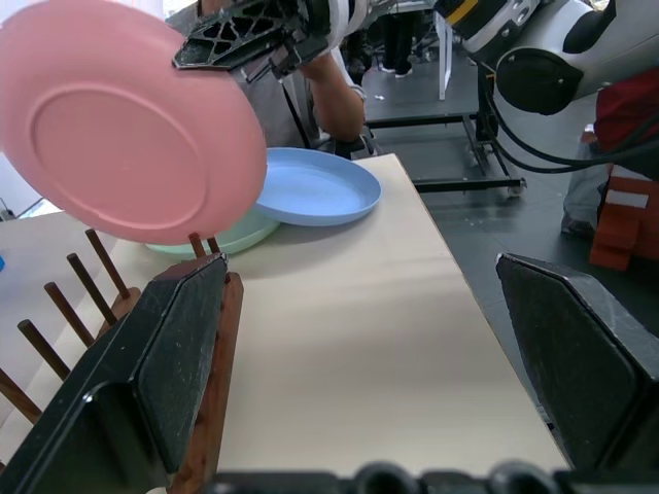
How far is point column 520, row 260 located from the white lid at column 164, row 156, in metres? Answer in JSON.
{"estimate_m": null}
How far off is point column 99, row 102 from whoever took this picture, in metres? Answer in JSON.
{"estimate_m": 0.225}
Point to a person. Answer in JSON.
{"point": [331, 93]}
